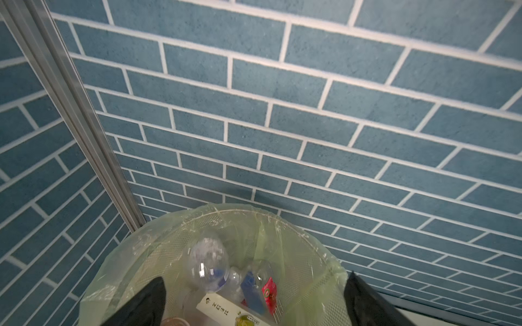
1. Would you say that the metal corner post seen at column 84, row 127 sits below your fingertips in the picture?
No.
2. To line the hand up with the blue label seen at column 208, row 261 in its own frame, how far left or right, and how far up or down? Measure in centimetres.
The gripper should go 7.1 cm left and 15.7 cm down.
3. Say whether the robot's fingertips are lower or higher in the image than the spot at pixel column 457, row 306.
The robot's fingertips are higher in the image.
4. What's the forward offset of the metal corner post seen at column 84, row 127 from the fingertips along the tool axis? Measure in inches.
10.5 in or so.
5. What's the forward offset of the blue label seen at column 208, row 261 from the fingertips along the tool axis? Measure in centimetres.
Approx. 14.9 cm.
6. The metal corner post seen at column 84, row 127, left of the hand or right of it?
Going by the photo, left.
